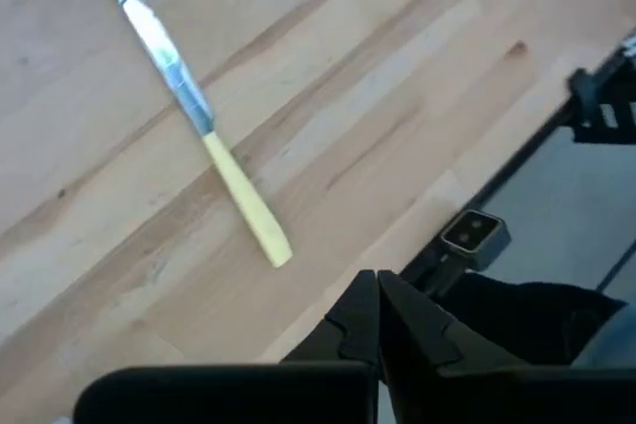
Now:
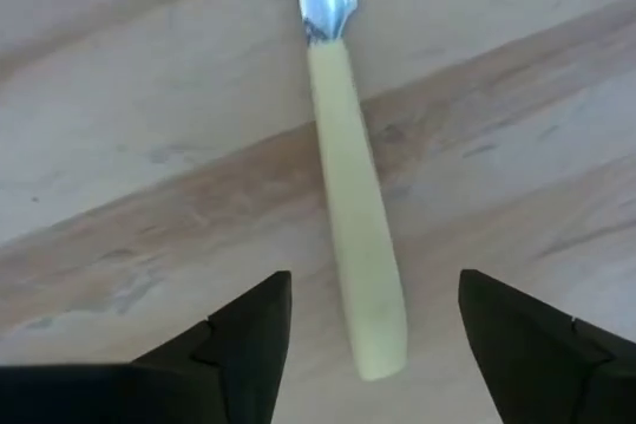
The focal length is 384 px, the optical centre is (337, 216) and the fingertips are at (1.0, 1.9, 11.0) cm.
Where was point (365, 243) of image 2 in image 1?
[252, 204]
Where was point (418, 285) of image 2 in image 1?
[283, 217]
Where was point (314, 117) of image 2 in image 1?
[213, 162]
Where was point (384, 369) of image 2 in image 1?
[283, 258]
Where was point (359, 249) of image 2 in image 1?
[251, 207]
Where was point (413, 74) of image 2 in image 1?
[245, 133]
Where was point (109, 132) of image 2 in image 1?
[127, 198]
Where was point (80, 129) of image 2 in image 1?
[114, 200]
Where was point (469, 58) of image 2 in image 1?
[264, 120]
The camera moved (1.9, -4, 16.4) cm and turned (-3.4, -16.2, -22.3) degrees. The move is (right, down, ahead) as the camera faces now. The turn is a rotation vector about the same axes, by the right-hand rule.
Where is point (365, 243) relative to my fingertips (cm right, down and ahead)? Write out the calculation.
In image 1: (252, 204)
Lens distortion: small
With the camera's turn undone = (252, 204) rotated by (3.4, 16.2, 22.3) degrees = (374, 172)
Disparity in y = 172 − 243 = -71 px
Pixels from centre = 172 − 216 = -44 px
Depth = (focal length × move down − pixels from centre × move ahead) ÷ disparity = (384 × (-4) − (-44) × 16.4) ÷ (-71) = (-1536 − (-721.6)) ÷ (-71) = -814.4 ÷ (-71) = 11.5 cm
Right of the camera = (x − centre x) × depth ÷ focal length = (365 − 337) × 11.5 ÷ 384 = 0.8 cm
Down from the camera = (y − centre y) × depth ÷ focal length = (243 − 216) × 11.5 ÷ 384 = 0.8 cm
Offset = (right, down, depth) − fingertips = (0.8, 0.8, 11.5) − (1.0, 1.9, 11.0) = (-0.2, -1.1, 0.5) cm
Between the fingers? maybe
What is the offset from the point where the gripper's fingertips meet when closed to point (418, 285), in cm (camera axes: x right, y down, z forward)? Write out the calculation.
In image 1: (283, 217)
Lens distortion: small
With the camera's turn undone = (283, 217) rotated by (3.4, 16.2, 22.3) degrees = (398, 195)
Disparity in y = 195 − 285 = -90 px
Pixels from centre = 195 − 216 = -21 px
Depth = (focal length × move down − pixels from centre × move ahead) ÷ disparity = (384 × (-4) − (-21) × 16.4) ÷ (-90) = (-1536 − (-344.4)) ÷ (-90) = -1191.6 ÷ (-90) = 13.2 cm
Right of the camera = (x − centre x) × depth ÷ focal length = (418 − 337) × 13.2 ÷ 384 = 2.8 cm
Down from the camera = (y − centre y) × depth ÷ focal length = (285 − 216) × 13.2 ÷ 384 = 2.4 cm
Offset = (right, down, depth) − fingertips = (2.8, 2.4, 13.2) − (1.0, 1.9, 11.0) = (1.8, 0.5, 2.2) cm
Between the fingers? no
